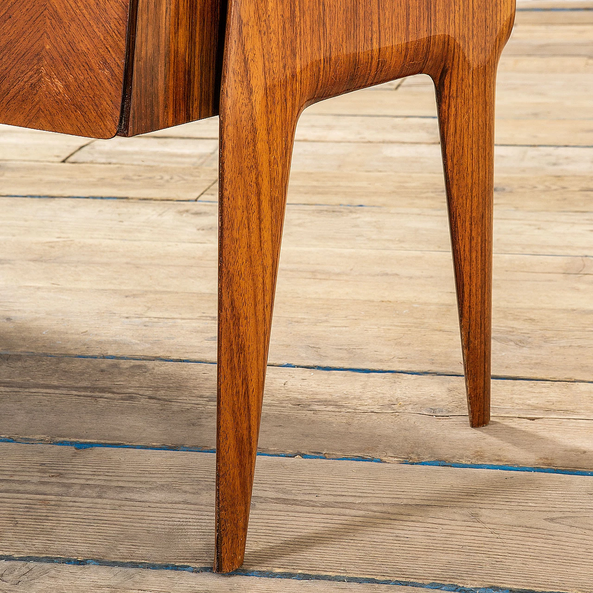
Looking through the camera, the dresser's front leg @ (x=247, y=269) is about 91.4 centimetres away.
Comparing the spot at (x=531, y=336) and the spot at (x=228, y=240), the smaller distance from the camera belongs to the spot at (x=228, y=240).
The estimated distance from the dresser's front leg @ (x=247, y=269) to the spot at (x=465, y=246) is 26.2 centimetres.
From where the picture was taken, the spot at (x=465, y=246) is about 108.6 centimetres away.
